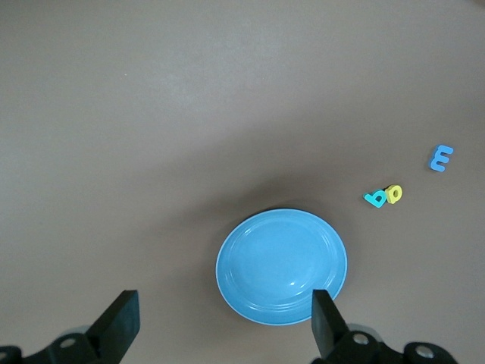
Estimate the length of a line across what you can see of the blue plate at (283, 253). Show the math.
Real size: about 19.4 cm
Opposite edges: (230, 305), (330, 226)
Apparent size = sqrt((330 - 230)^2 + (305 - 226)^2) = 127 px
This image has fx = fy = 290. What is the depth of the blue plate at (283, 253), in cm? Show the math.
Distance = focal length * real size / apparent size = 290 * 19.4 / 127 = 44.3 cm
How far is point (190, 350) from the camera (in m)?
0.501
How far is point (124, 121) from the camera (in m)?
0.395
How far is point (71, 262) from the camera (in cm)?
44.7
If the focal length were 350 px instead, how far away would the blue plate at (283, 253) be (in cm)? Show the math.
Distance = focal length * real size / apparent size = 350 * 19.4 / 127 = 53.5 cm
